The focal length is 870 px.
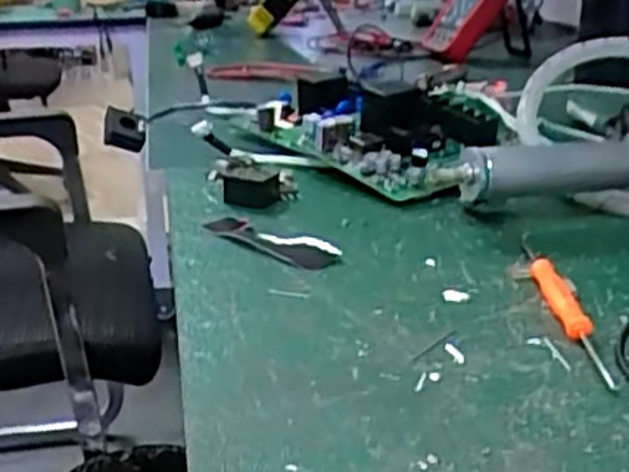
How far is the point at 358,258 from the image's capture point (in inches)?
19.73

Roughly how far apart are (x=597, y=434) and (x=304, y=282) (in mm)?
185

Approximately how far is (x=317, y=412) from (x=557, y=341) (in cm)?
12.8

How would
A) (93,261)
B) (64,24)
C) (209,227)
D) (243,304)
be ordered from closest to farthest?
(243,304) → (209,227) → (93,261) → (64,24)

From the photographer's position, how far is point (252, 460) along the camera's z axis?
12.10 inches

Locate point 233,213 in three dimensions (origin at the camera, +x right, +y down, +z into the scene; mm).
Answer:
(-55, -15, 581)

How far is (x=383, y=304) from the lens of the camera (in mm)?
433

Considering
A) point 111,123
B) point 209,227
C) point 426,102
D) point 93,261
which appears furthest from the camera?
point 93,261

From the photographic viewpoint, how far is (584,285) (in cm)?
45.2

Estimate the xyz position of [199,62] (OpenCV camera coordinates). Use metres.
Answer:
(-0.123, -0.185, 0.924)

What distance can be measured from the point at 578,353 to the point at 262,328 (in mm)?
144

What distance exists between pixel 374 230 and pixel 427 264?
0.246ft

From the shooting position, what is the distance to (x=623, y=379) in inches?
14.37

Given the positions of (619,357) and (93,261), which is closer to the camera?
(619,357)

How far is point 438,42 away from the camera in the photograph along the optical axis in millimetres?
1314

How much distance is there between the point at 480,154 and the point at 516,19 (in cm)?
92.4

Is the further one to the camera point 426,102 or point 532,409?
point 426,102

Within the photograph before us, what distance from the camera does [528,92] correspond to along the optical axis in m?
0.680

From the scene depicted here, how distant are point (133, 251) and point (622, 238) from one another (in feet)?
3.154

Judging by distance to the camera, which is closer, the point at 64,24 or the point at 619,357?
the point at 619,357

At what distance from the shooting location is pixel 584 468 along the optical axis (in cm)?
30.6

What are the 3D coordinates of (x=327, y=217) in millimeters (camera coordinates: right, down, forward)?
(9, -12, 563)

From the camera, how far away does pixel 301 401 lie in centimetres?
34.2
